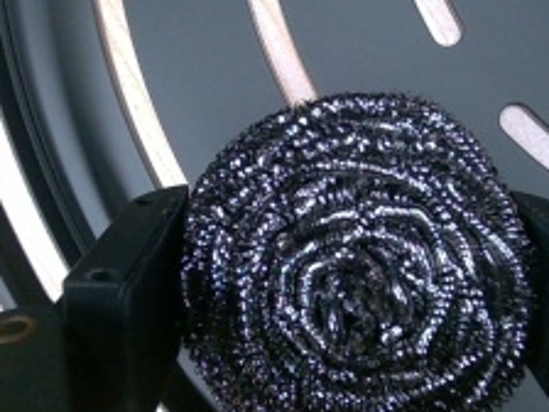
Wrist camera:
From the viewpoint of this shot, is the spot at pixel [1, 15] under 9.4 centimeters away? No
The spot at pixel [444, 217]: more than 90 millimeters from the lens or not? No
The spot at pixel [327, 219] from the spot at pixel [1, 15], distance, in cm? 12.1 centimeters
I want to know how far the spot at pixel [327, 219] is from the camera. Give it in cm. 7.1 centimeters
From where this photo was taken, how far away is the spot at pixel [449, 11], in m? 0.132 meters
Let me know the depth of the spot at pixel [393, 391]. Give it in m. 0.072 meters
